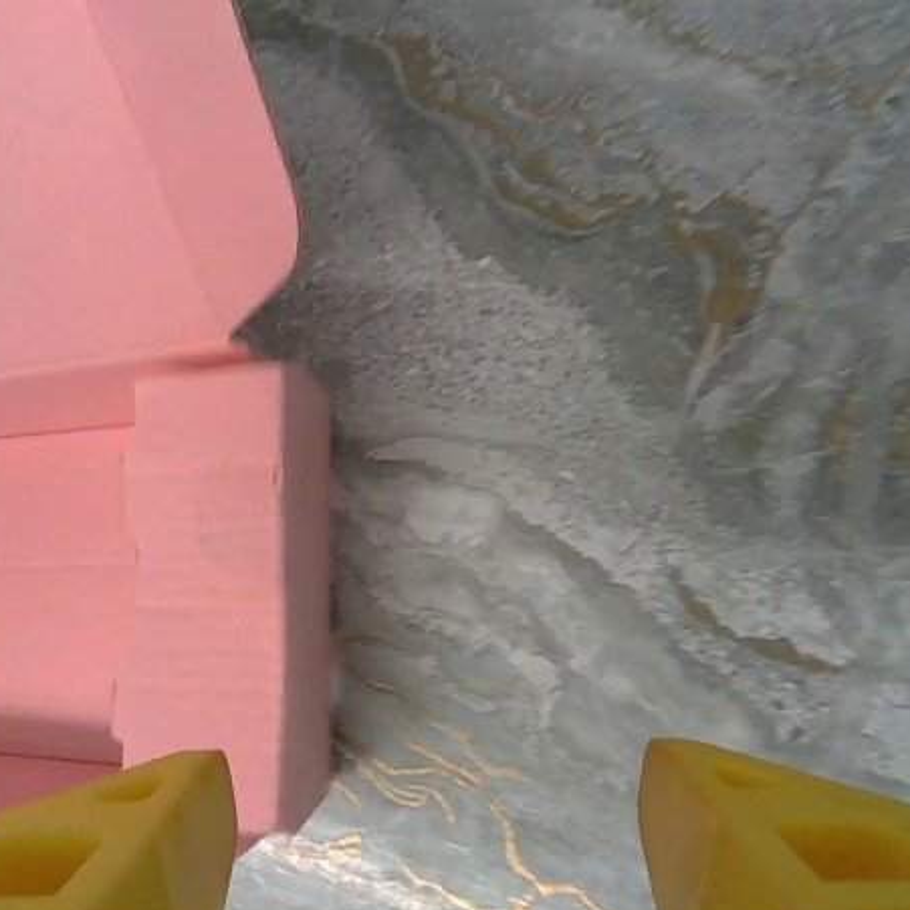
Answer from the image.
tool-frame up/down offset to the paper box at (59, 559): 2.0 inches down
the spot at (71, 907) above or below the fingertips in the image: Below
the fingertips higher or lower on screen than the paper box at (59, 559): Lower
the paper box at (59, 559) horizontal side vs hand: Left
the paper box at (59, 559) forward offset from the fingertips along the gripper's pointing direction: 5.4 inches
